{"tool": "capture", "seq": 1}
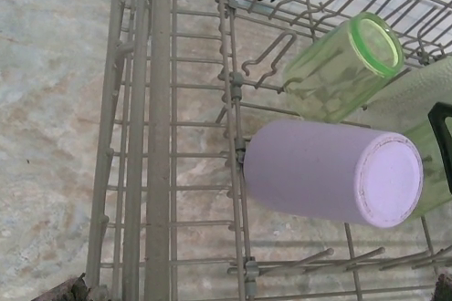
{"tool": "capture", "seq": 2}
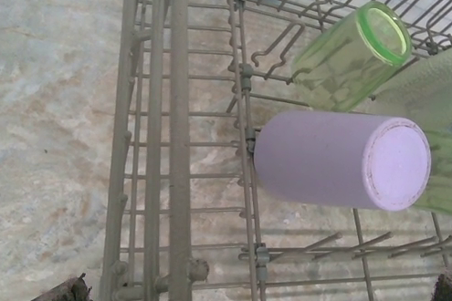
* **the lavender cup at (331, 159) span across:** 6.5 centimetres
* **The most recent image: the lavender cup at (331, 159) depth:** 23.8 centimetres
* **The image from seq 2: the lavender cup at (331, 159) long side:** 14.3 centimetres
